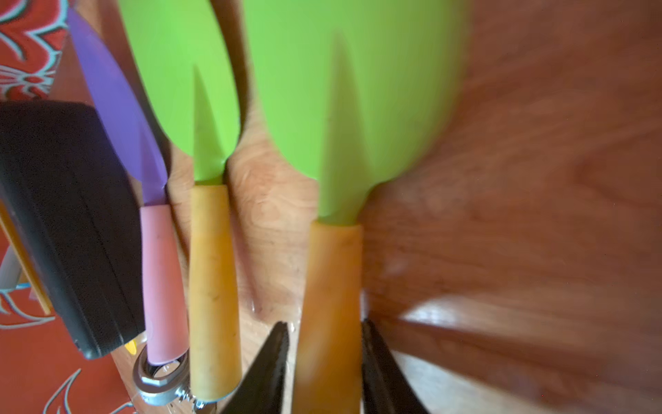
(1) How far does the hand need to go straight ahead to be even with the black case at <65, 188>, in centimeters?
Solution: 9.5 centimeters.
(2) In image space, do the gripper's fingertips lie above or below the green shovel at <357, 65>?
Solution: Below.
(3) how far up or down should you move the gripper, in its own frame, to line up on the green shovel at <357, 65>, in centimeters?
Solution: 9.1 centimeters up.
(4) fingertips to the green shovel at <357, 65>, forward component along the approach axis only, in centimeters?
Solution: 1.0 centimeters.
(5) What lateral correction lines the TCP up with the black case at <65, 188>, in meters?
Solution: 0.196 meters left.
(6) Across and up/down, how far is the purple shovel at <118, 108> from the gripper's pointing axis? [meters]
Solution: 0.140 meters left, 0.071 meters up.
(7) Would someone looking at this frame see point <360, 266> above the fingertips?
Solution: Yes.
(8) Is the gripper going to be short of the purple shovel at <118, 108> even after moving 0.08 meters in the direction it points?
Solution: Yes.
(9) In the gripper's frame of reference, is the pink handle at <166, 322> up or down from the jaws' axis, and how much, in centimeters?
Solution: 5.6 centimeters down.
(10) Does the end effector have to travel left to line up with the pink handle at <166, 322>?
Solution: Yes.
